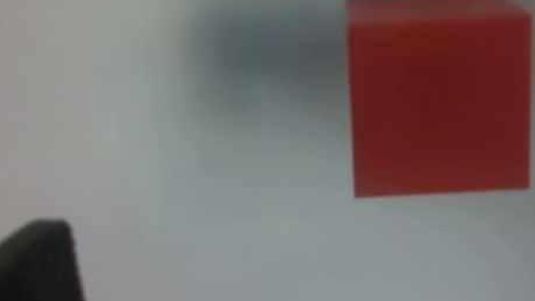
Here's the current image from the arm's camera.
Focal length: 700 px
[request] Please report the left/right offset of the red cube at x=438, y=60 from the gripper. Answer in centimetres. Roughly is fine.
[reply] right: 2cm
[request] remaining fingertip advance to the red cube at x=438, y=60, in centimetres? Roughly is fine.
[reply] 5cm
